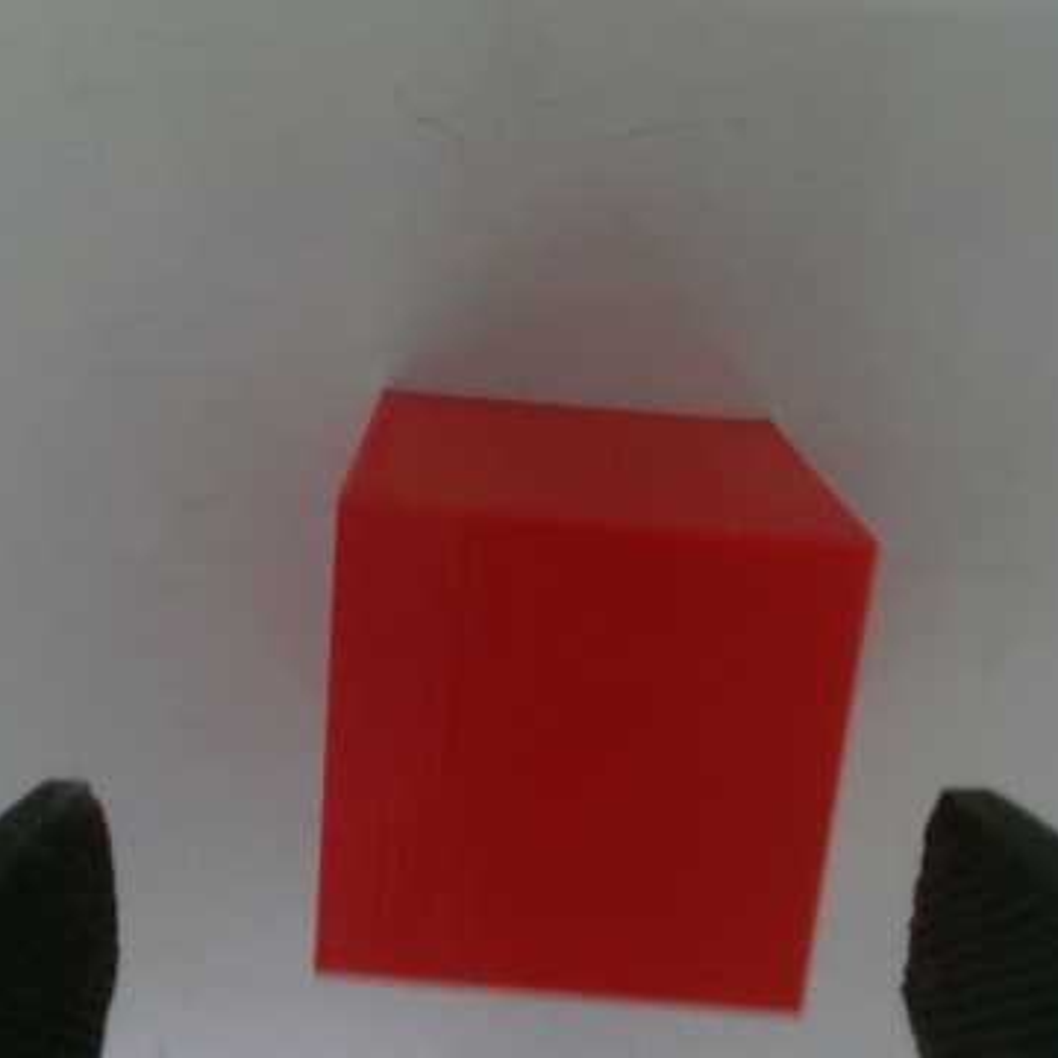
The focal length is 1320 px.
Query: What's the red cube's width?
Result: 4.7 cm
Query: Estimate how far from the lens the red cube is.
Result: 11.7 cm
